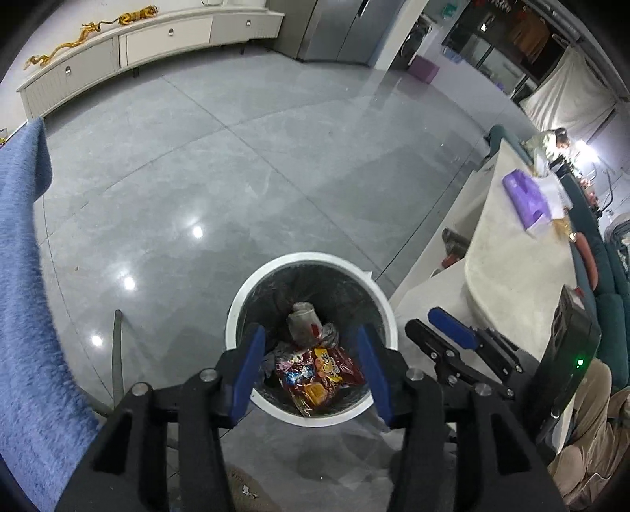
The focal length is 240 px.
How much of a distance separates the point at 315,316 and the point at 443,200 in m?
0.93

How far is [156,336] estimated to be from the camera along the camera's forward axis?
45.5 cm

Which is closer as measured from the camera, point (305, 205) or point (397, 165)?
point (305, 205)

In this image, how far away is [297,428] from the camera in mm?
463

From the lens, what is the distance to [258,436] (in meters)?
0.43

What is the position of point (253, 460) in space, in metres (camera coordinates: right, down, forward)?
(-0.130, 0.436, 0.401)

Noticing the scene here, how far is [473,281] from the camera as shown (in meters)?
0.23

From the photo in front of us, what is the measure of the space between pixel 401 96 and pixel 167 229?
80.43 inches

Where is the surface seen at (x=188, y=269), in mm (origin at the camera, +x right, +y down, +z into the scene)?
(-303, 9, 544)

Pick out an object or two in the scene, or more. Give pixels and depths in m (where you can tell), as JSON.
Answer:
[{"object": "round white trash bin", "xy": [384, 303], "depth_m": 0.357}, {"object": "crumpled clear cup", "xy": [302, 320]}, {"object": "purple pack", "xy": [526, 195]}]

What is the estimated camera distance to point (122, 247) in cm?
50.4

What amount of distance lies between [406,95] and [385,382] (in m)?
2.37

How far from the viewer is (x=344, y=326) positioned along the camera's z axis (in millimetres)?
441

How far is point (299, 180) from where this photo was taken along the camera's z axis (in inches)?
30.22

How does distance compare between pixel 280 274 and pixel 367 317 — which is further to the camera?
pixel 367 317

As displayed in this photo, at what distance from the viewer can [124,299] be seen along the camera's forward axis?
18.06 inches

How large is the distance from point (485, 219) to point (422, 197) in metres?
0.72

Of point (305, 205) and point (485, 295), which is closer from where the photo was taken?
point (485, 295)
